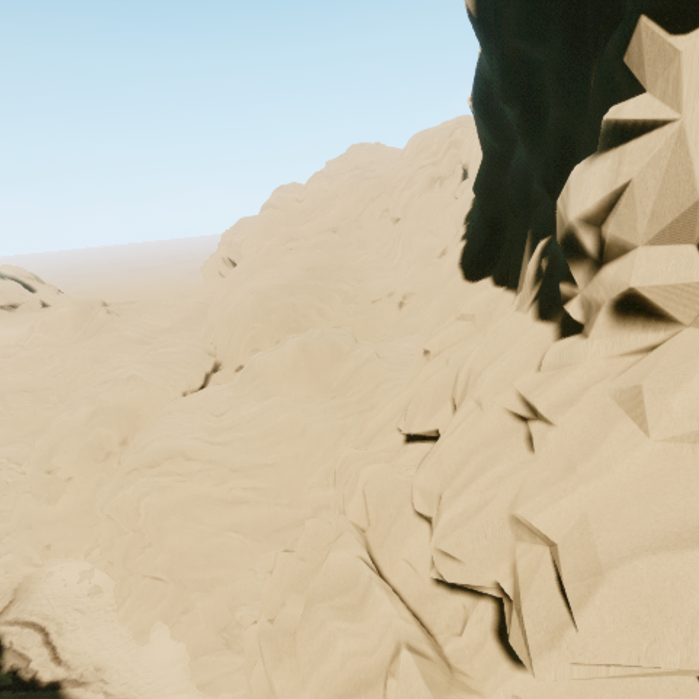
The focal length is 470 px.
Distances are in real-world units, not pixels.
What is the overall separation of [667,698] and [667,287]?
4.54m

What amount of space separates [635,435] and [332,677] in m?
5.63

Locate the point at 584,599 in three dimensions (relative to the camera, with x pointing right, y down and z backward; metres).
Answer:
(2.11, 2.27, -4.43)

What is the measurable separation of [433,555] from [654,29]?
6464 millimetres

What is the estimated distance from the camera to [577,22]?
6178 mm

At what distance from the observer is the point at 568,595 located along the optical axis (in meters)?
4.57

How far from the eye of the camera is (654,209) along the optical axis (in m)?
5.24

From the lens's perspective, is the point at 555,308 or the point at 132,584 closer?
the point at 555,308

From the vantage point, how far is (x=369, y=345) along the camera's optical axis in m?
30.4

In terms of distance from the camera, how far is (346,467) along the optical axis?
11.5 m

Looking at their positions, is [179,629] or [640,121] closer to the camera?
[640,121]

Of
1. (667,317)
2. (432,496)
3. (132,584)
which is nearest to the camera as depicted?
(667,317)

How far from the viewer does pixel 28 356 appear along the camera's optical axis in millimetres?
40962

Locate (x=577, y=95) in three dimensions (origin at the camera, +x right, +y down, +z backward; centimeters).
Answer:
(319, -360, -678)

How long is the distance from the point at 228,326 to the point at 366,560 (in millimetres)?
30989

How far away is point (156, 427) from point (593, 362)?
2799cm

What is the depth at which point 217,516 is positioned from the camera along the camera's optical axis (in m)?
25.1

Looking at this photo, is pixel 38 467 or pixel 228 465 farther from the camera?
pixel 38 467

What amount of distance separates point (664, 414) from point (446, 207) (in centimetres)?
3322

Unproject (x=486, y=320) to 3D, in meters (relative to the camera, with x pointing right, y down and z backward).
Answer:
(3.28, -0.72, -11.61)

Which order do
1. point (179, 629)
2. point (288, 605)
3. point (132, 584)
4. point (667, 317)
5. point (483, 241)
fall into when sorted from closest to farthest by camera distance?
point (667, 317)
point (288, 605)
point (483, 241)
point (179, 629)
point (132, 584)

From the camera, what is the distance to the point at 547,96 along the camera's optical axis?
8.47 meters

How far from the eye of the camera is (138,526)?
25858 millimetres
